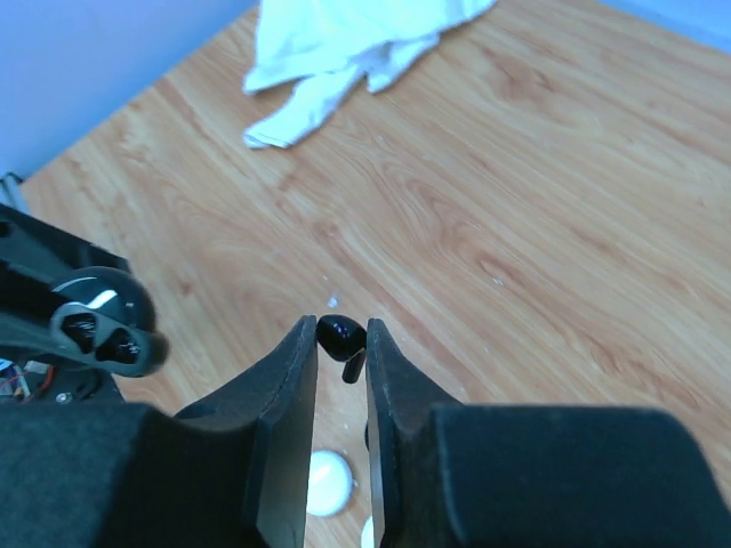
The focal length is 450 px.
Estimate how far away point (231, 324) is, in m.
0.46
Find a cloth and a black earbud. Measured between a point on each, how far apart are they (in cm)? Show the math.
Cloth: at (326, 45), depth ≈ 56.0 cm
Black earbud: at (340, 336), depth ≈ 14.1 cm
Gap across the image ≈ 30.9 cm
Depth gap = 56.0 − 14.1 = 41.9 cm
Straight-line distance = √(gap across the image² + depth gap²) = √(30.9² + 41.9²) = 52.1 cm
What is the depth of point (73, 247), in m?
0.24
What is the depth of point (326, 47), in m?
0.56
